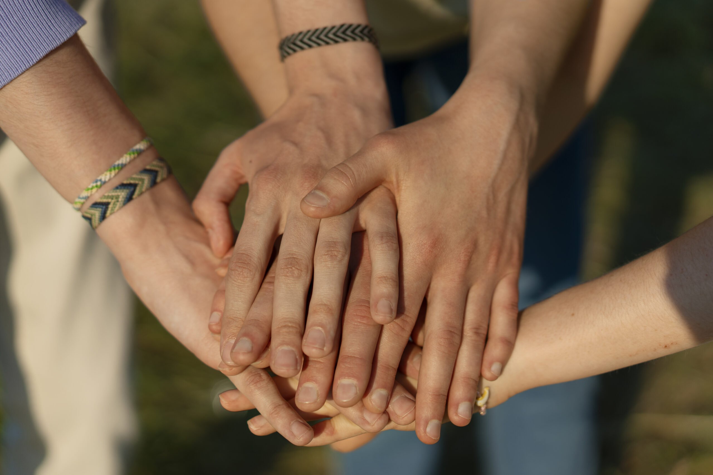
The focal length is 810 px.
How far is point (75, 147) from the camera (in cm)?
42.9
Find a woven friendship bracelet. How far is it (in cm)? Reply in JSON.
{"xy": [326, 37], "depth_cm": 47.6}
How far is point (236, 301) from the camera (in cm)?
42.2
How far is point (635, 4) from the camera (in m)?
0.491
